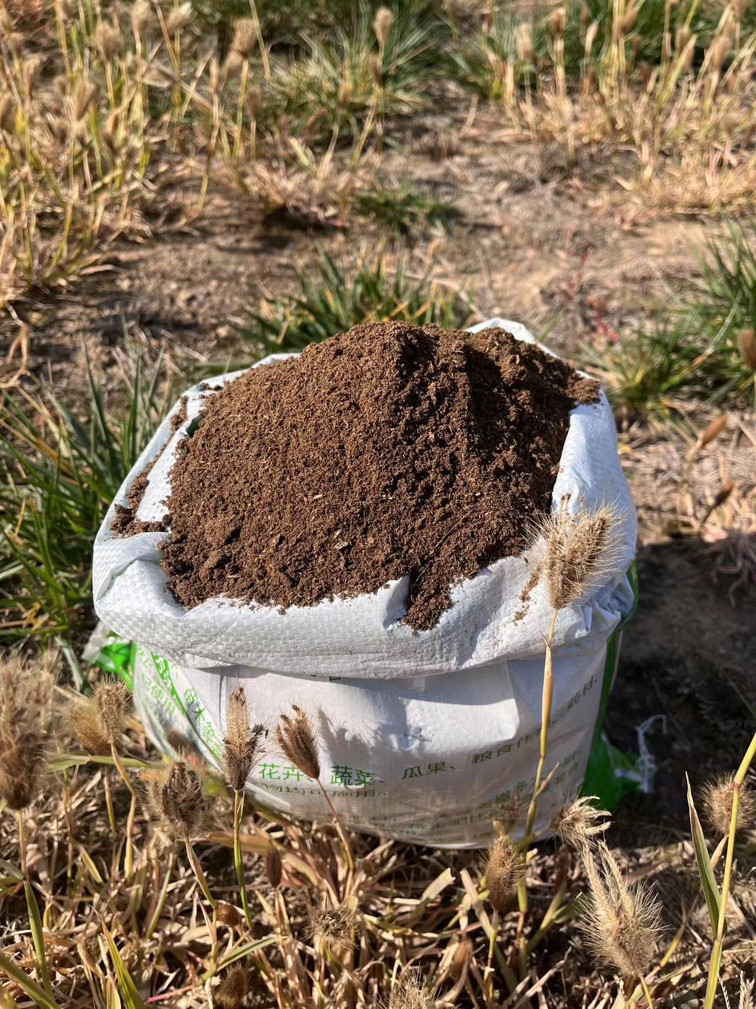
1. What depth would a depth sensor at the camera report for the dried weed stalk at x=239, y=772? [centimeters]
Depth: 71.5 cm.
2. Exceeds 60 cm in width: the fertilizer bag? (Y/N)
N
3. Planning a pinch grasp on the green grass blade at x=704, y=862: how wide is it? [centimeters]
Around 0.9 cm, I'd say.
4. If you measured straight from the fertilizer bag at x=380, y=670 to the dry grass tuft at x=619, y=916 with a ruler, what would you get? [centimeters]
Best guess: 22.4 cm.
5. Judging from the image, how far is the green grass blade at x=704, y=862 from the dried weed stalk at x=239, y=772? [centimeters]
Close to 29.3 cm.
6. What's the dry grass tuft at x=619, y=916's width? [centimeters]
About 4.9 cm, judging by the image.
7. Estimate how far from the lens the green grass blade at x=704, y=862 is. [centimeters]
Depth: 68.2 cm.
